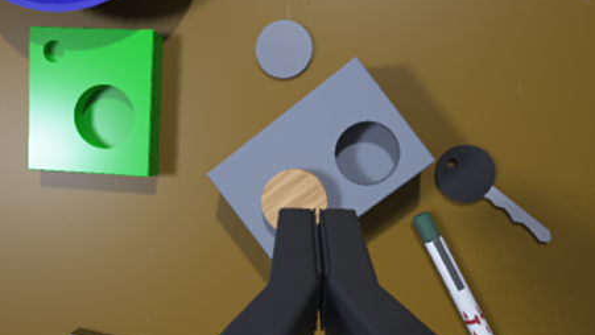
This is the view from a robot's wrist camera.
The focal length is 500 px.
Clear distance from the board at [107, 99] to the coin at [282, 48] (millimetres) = 43 millimetres
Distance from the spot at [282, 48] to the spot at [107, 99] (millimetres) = 83 millimetres
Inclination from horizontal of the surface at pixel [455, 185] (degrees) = 0°
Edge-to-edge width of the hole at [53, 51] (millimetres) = 10 millimetres
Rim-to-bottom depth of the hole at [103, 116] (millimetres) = 8 millimetres
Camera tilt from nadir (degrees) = 5°
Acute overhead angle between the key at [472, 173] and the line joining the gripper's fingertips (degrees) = 29°
